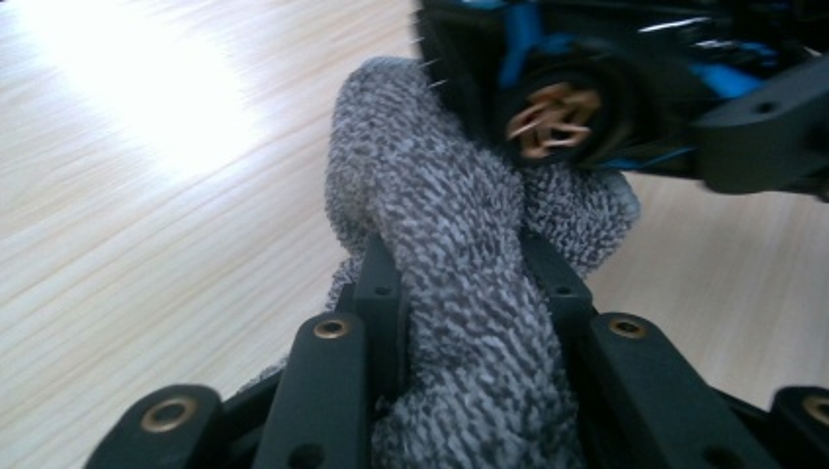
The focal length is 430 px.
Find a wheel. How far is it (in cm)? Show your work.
Pixel: (554, 112)
Opposite edges: (495, 118), (612, 118)
Apparent span = 612 - 495 = 117 px
Real span ≈ 2.3 cm
Depth = focal length × real span / apparent span = 430 × 2.3 / 117 = 8.5 cm
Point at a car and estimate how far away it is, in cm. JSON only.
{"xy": [589, 83], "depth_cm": 8.0}
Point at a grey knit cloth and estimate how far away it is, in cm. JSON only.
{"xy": [421, 188], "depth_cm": 8.0}
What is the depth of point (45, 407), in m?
0.144
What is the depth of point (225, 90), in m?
0.248
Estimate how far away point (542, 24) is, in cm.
7.4
